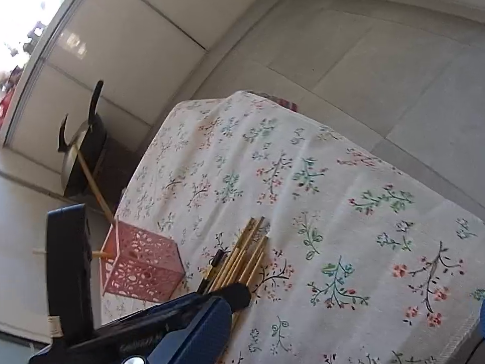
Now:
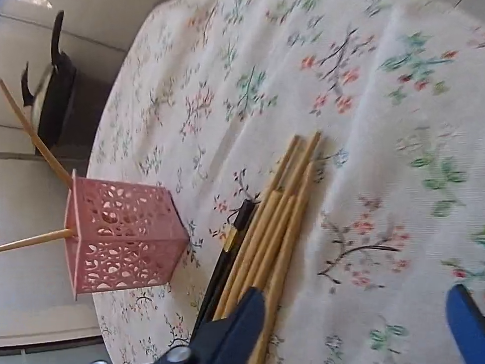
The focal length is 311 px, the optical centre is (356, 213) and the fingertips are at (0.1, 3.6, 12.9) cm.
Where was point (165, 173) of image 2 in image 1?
[174, 231]
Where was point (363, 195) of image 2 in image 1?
[274, 248]
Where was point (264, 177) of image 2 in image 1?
[231, 237]
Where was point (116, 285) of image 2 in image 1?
[132, 294]
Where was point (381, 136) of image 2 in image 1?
[286, 217]
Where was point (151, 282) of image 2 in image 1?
[155, 299]
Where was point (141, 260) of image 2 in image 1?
[151, 281]
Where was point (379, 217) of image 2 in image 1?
[281, 260]
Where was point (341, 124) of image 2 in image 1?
[270, 210]
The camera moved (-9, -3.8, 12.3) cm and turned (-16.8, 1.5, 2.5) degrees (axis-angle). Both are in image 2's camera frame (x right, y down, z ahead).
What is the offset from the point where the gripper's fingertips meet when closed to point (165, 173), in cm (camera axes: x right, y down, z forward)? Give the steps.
Match in image 1: (174, 231)
Lens distortion: too large to triangulate
Depth by eye ≈ 26.0 cm
Right of the camera ≈ -18.8 cm
Down from the camera ≈ -3.9 cm
Offset = (right, down, depth) - fingertips = (-18.8, -3.9, 26.0) - (0.1, 3.6, 12.9) = (-18.9, -7.5, 13.1) cm
Would closing now pinch that exact spot? no
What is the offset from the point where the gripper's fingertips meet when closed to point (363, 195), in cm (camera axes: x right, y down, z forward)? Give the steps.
Match in image 1: (274, 248)
Lens distortion: small
Corrected for the turn = (274, 248) rotated by (16.8, -1.5, -2.5) degrees = (264, 160)
Disparity in x = 264 - 363 = -99 px
Pixels from centre = 264 - 356 = -92 px
Depth = (focal length · move right - pixels from centre · move ahead) / disparity = (311 · (-9) - (-92) · 12.3) / (-99) = (-2799 - (-1131.6)) / (-99) = -1667.4 / (-99) = 16.8 cm
Right of the camera = (x - centre x) · depth / focal length = (363 - 356) · 16.8 / 311 = 0.4 cm
Down from the camera = (y - centre y) · depth / focal length = (195 - 213) · 16.8 / 311 = -1.0 cm
Offset = (right, down, depth) - fingertips = (0.4, -1.0, 16.8) - (0.1, 3.6, 12.9) = (0.3, -4.6, 3.9) cm
Would closing now pinch that exact spot? no
